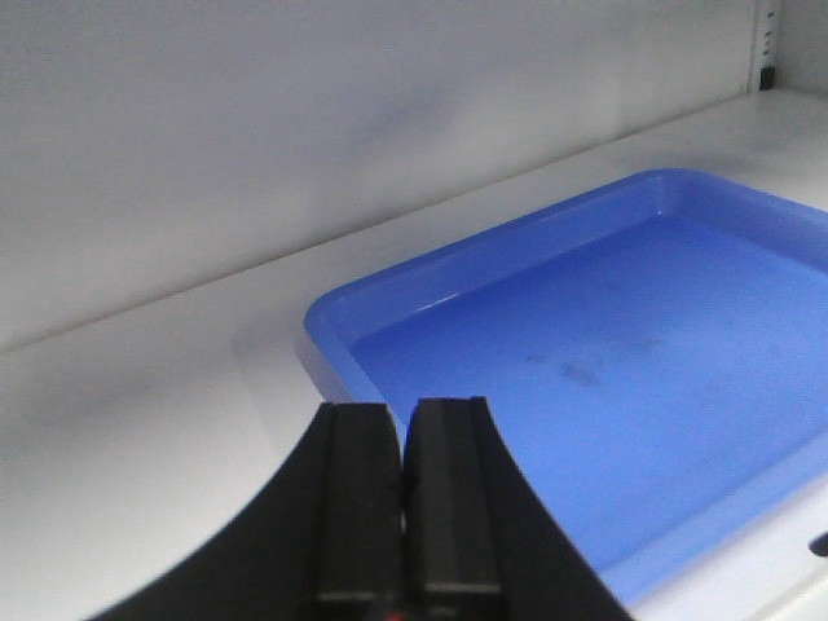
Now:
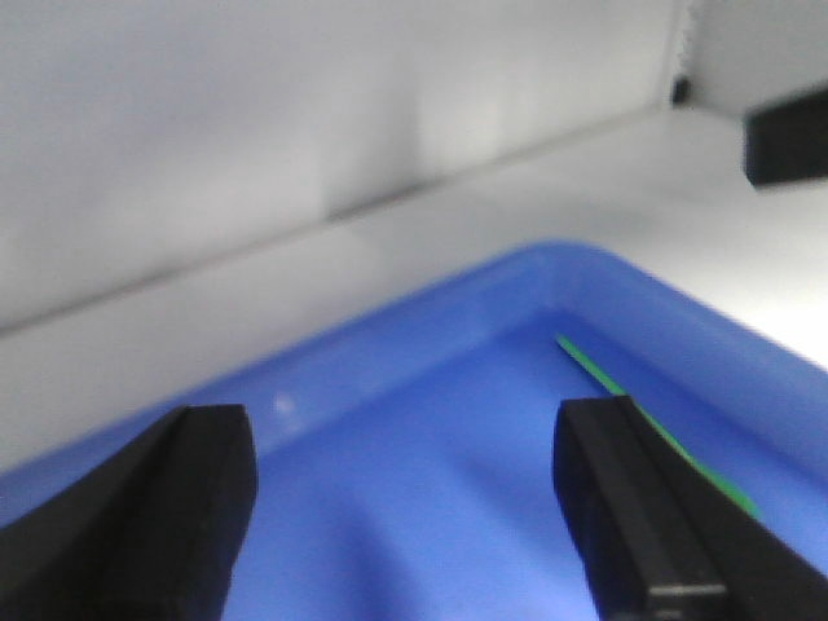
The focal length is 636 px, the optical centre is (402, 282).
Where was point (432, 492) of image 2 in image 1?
[588, 300]
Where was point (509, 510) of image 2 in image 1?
[637, 305]
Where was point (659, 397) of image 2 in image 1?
[737, 253]
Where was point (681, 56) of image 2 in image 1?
[764, 52]
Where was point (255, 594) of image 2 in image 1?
[491, 341]
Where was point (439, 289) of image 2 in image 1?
[583, 199]
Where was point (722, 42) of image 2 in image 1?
[797, 37]
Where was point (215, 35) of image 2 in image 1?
[430, 57]
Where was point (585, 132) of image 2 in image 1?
[687, 115]
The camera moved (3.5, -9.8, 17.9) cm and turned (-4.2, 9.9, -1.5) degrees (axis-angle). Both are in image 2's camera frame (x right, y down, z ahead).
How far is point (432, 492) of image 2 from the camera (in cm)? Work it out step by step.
In image 1: (588, 300)
Lens distortion: small
Without the rotation = (588, 300) rotated by (4.2, -9.9, 1.5) degrees = (473, 257)
Parallax in y = 257 - 492 = -235 px
Pixels from centre = 257 - 282 = -25 px
Depth = (focal length * move down - pixels from centre * move ahead) / parallax = (636 * (-9.8) - (-25) * 17.9) / (-235) = (-6232.8 - (-447.5)) / (-235) = -5785.3 / (-235) = 24.6 cm
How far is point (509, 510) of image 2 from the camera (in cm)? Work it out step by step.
In image 1: (637, 305)
Lens distortion: small
Without the rotation = (637, 305) rotated by (4.2, -9.9, 1.5) degrees = (518, 263)
Parallax in y = 263 - 510 = -247 px
Pixels from centre = 263 - 282 = -19 px
Depth = (focal length * move down - pixels from centre * move ahead) / parallax = (636 * (-9.8) - (-19) * 17.9) / (-247) = (-6232.8 - (-340.1)) / (-247) = -5892.7 / (-247) = 23.9 cm
